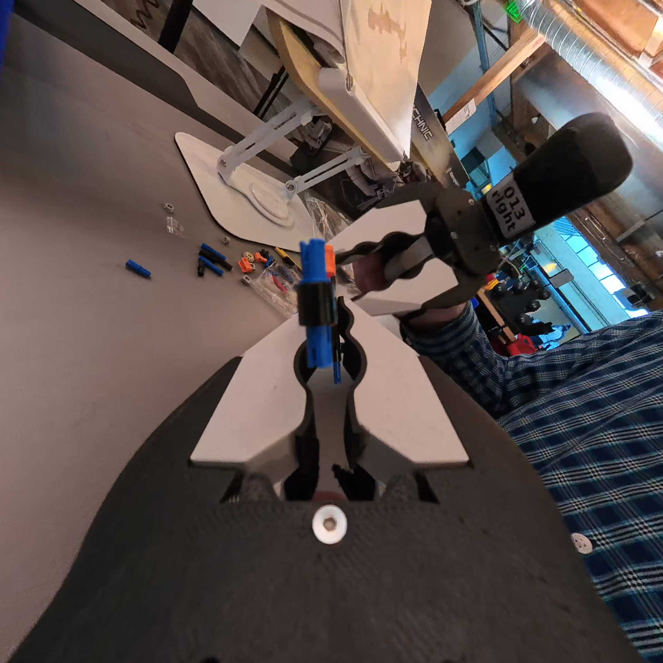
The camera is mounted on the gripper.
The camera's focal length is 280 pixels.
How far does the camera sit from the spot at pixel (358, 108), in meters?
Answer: The spot at pixel (358, 108) sits about 0.263 meters away.
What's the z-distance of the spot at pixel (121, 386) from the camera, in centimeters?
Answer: The spot at pixel (121, 386) sits about 15.9 centimeters away.
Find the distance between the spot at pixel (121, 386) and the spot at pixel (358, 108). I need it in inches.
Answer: I'd say 11.9 inches.
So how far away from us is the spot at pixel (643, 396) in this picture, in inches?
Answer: Roughly 9.3 inches from the viewpoint.
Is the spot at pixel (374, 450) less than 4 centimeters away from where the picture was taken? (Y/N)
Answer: N
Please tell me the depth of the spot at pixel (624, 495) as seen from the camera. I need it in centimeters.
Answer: Depth: 18.8 centimeters.
